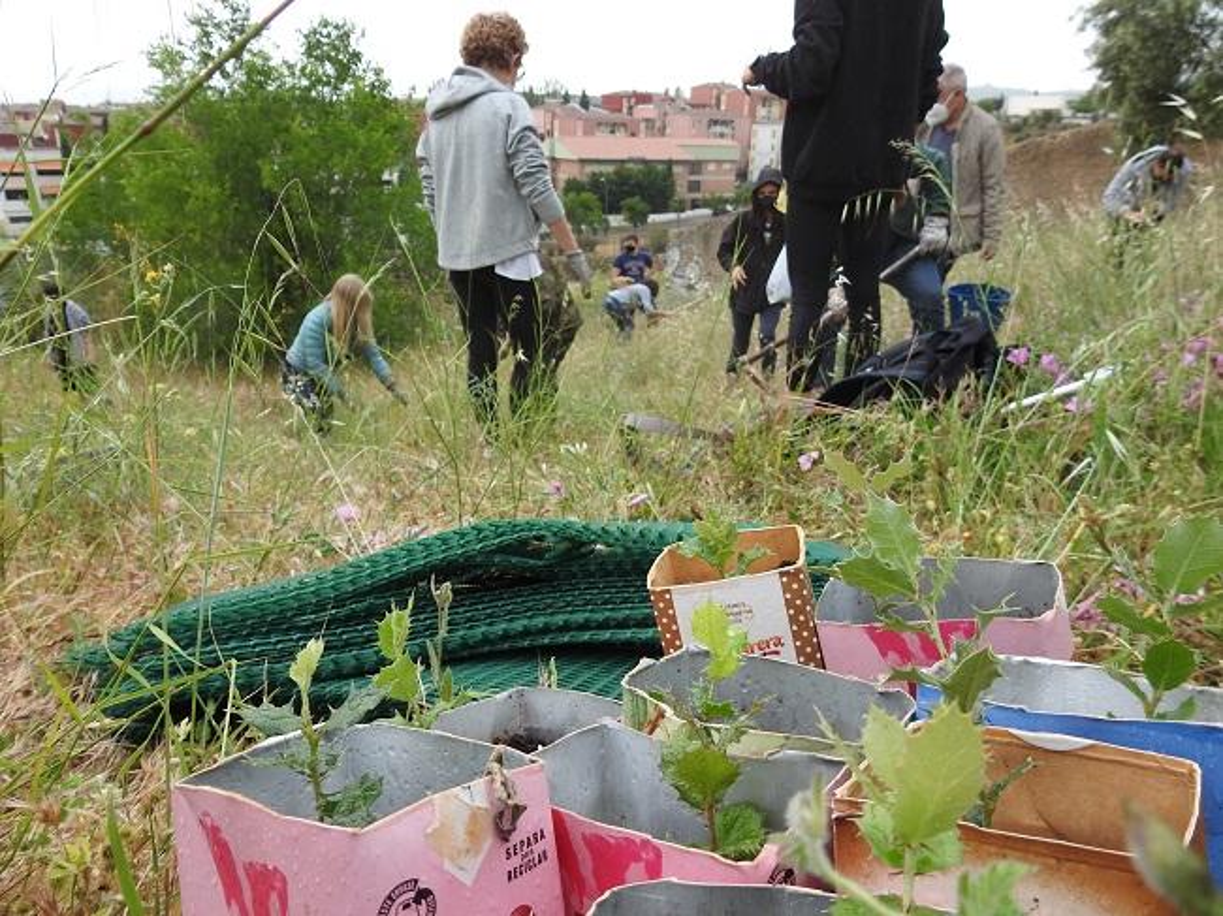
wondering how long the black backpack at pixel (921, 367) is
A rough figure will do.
21 inches
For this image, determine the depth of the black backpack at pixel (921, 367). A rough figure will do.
177 inches
